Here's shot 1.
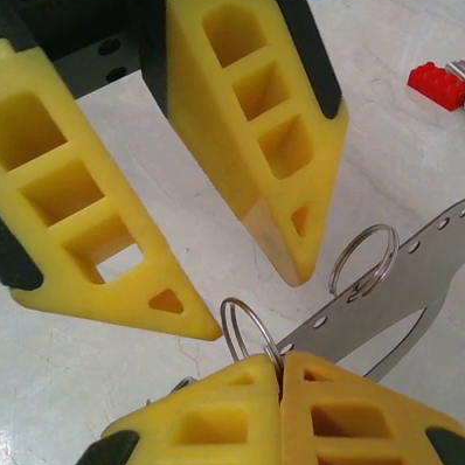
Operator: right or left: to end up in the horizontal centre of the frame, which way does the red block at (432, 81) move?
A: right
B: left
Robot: B: left
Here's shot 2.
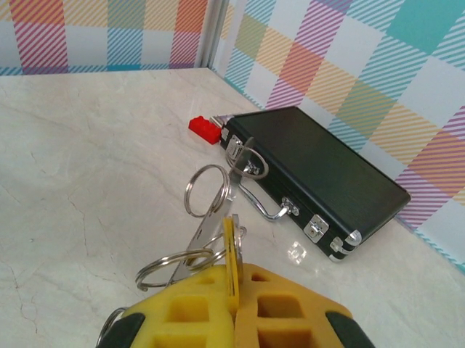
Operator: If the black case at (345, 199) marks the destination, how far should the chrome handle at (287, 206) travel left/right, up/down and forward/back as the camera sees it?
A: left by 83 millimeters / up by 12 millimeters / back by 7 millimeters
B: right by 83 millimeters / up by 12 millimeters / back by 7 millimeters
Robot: B: right by 83 millimeters / up by 12 millimeters / back by 7 millimeters
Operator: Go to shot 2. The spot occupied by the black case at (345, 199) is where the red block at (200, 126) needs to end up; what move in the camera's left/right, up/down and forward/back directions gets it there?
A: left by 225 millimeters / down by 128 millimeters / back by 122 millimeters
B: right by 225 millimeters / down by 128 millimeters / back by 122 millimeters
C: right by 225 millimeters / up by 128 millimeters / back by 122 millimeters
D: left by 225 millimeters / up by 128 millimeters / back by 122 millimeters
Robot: B: right by 225 millimeters / down by 128 millimeters / back by 122 millimeters
